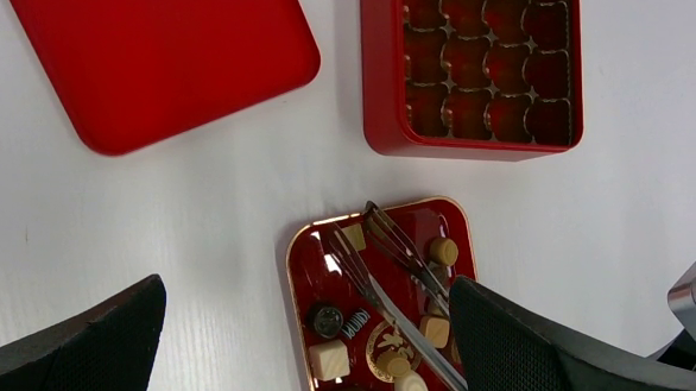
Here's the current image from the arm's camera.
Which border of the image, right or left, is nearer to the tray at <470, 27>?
right
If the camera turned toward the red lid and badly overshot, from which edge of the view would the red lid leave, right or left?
right
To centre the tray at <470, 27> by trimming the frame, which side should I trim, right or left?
left
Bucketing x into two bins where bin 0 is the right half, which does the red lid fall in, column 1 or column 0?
column 1
